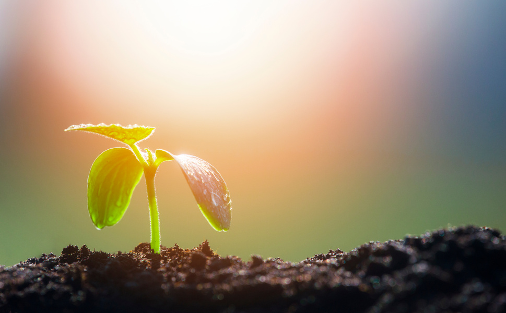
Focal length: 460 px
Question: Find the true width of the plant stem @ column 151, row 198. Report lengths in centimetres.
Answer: 0.3

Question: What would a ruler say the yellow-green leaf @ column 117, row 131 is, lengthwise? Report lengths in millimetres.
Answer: 36

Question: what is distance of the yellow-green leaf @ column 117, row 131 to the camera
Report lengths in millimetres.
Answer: 194

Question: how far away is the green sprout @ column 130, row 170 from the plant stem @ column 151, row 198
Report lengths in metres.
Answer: 0.020

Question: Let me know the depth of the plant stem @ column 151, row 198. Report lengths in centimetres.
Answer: 20.6

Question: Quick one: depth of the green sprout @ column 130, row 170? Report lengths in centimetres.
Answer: 21.6

